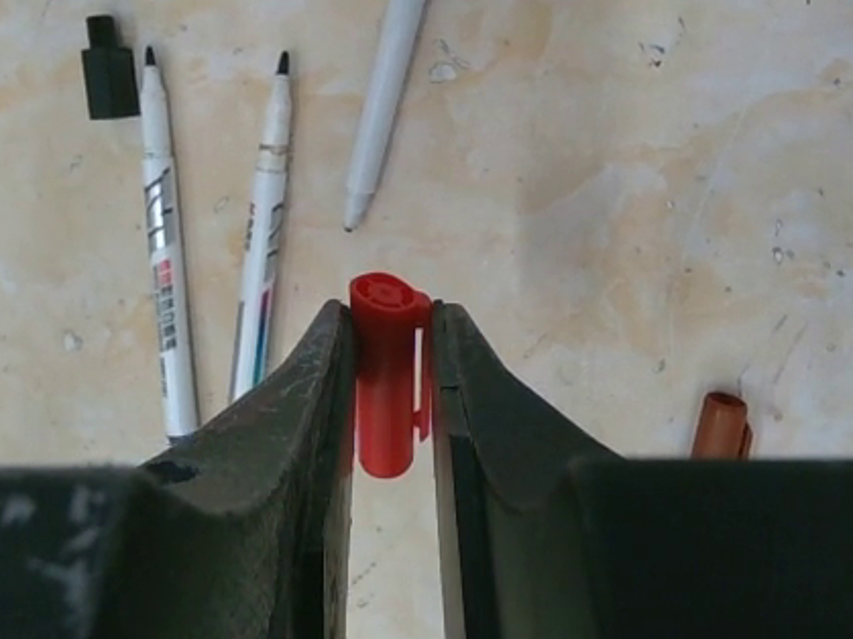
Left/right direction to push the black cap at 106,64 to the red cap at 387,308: right.
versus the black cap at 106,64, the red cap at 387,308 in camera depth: closer
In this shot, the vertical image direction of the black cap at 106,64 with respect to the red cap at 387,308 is up.
